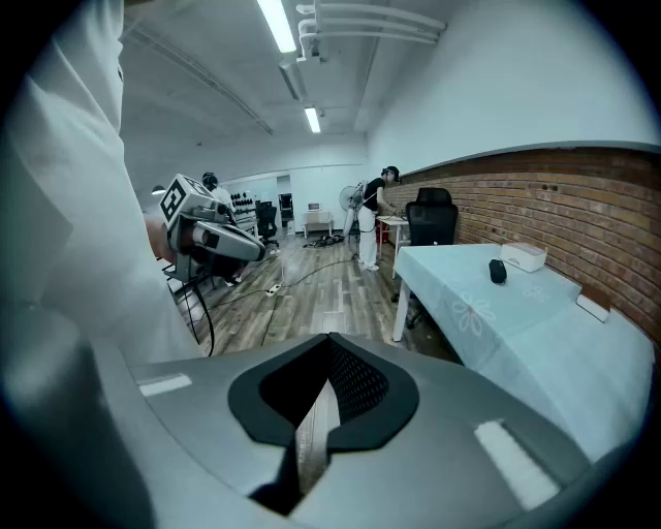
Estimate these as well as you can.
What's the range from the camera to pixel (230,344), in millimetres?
1057 millimetres
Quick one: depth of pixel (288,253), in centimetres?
294 centimetres
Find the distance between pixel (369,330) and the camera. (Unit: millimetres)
1224 millimetres
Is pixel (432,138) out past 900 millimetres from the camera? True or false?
True
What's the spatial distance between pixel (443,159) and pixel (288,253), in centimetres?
273 centimetres
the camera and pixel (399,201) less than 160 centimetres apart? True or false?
False
